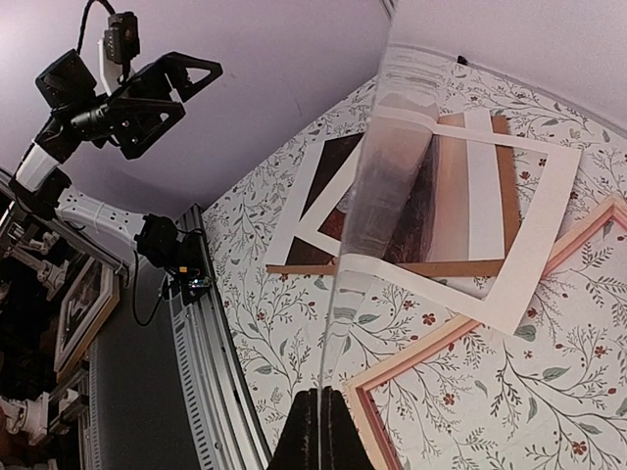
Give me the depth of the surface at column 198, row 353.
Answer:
0.552 metres
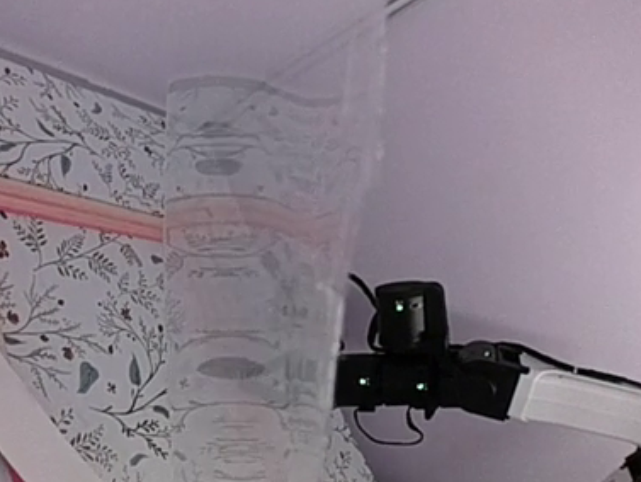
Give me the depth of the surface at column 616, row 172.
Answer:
0.758 metres
